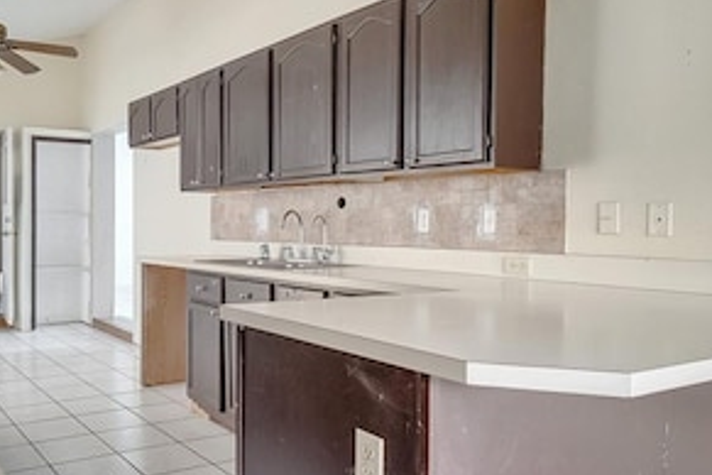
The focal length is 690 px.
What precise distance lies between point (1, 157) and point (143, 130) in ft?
7.93

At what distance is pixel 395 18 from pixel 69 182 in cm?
483

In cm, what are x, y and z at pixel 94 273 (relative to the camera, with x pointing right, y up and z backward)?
(-278, -39, -693)

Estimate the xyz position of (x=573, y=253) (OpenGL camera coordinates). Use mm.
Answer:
(768, -49, -2888)

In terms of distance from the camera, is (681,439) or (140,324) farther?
(140,324)

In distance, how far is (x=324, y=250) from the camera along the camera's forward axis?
401cm

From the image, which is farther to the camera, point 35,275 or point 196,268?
point 35,275

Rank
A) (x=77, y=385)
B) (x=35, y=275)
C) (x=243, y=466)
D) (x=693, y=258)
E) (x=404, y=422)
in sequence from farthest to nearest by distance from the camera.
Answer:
(x=35, y=275) → (x=77, y=385) → (x=693, y=258) → (x=243, y=466) → (x=404, y=422)

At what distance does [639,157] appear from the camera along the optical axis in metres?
2.71

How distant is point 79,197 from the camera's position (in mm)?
6841

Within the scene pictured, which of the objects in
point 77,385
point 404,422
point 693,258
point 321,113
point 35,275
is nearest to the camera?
point 404,422

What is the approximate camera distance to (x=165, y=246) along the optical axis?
5.78 metres

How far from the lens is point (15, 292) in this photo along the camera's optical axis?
6.58 m

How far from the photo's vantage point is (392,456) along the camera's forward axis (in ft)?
4.83

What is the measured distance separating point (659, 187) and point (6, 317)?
637cm

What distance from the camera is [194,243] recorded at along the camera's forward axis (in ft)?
17.5

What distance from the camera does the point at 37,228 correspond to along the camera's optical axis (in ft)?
21.3

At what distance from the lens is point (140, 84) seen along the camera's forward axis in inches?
233

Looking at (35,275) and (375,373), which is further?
(35,275)

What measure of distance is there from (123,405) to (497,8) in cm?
305

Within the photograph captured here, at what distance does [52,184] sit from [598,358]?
636cm

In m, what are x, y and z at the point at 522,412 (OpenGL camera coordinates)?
(0.32, -0.35, -1.58)

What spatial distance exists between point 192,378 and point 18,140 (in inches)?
155
